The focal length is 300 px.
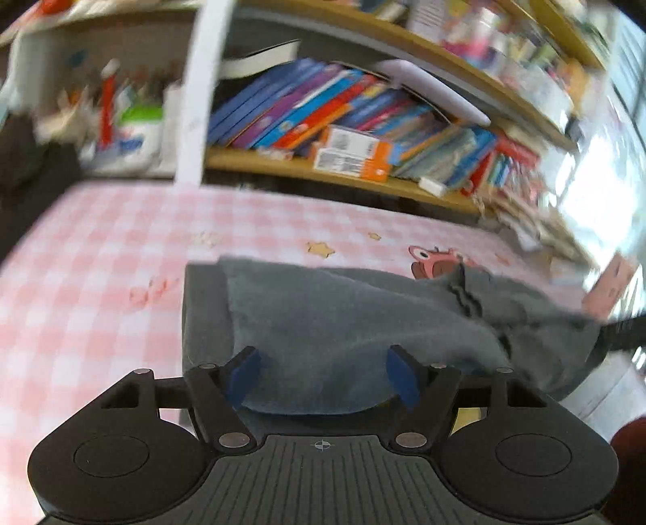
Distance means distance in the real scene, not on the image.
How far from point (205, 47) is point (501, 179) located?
807 mm

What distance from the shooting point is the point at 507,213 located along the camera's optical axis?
23.54 inches

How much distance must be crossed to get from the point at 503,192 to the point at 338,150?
46.6cm

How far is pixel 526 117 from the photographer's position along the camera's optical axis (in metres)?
0.538

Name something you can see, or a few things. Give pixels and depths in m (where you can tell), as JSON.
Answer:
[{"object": "white shelf post", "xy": [198, 93], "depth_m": 0.336}, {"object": "grey knitted garment", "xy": [363, 323]}, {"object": "pink checked tablecloth", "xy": [101, 263], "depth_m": 0.243}]

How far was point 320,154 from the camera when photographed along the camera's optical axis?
476 millimetres

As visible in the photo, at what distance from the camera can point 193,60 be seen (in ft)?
0.992

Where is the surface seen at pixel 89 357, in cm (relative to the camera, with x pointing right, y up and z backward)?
(-17.3, -5.9, -16.8)

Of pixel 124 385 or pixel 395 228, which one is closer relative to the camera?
pixel 124 385

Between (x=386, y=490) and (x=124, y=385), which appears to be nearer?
(x=386, y=490)

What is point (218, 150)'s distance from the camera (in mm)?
459

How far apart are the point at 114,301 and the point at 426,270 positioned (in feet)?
1.225

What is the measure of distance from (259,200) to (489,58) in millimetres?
531

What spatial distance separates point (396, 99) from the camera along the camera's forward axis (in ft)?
1.611

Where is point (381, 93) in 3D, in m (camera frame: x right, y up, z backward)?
(0.108, 0.346, -0.481)

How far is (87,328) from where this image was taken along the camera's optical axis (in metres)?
0.185

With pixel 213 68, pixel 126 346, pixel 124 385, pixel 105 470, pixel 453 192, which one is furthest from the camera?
pixel 453 192

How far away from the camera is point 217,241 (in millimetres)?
325
